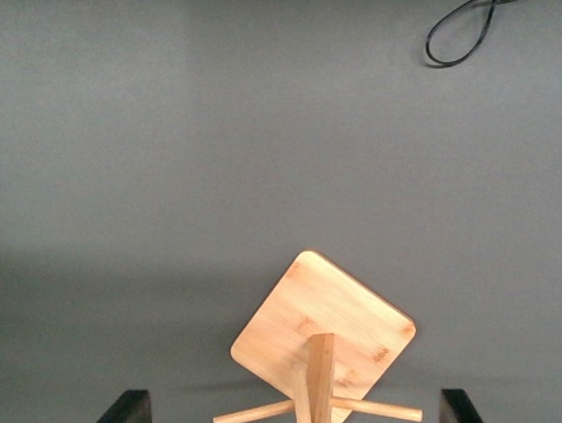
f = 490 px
Straight-line distance, the wooden rack at pixel column 321, row 333 to the spot at pixel column 537, row 4: 41.9 cm.
The distance separating the spot at pixel column 327, row 132 and the spot at pixel column 194, row 19 is roughly 18.5 cm.
The camera depth at the wooden rack at pixel column 321, row 333 is 55.8 cm.
The spot at pixel column 359, row 346 appears at a camera distance of 55.5 cm.
From the viewpoint of this photo, the spot at pixel column 405, row 320 is 54.6 cm away.
The estimated distance from the spot at pixel column 405, row 320 to the spot at pixel column 510, row 295 is 12.4 cm.
